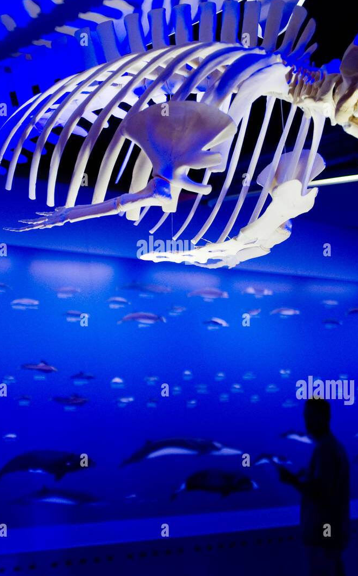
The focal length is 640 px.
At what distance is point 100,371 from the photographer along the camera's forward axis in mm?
5643

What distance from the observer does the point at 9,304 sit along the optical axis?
17.4ft

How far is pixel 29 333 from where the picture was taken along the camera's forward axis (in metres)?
5.36

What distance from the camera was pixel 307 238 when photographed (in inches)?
253

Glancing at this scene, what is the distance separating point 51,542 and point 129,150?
362cm

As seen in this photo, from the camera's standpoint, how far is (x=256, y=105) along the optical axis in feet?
17.1

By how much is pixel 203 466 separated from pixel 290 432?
0.98 m

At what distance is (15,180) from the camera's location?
212 inches

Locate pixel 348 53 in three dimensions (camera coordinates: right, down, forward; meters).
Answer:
(0.67, -0.92, 2.53)

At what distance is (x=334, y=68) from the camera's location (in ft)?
8.79

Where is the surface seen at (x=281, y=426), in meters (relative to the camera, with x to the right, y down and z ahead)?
(1.00, 1.36, 6.34)

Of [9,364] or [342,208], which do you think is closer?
[9,364]

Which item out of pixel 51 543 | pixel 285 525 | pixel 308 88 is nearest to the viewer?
pixel 308 88

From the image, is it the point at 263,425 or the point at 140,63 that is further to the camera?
the point at 263,425

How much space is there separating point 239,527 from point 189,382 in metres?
1.41

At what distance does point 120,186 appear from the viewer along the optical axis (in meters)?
5.89

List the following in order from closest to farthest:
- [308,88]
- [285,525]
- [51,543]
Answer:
[308,88] → [51,543] → [285,525]

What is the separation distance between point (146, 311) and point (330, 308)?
197cm

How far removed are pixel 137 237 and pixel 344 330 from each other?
2.40 m

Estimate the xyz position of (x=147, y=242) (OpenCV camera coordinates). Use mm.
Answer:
(-291, -417, 5867)

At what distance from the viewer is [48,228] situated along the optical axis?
221 inches

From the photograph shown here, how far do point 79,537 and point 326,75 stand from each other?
426cm
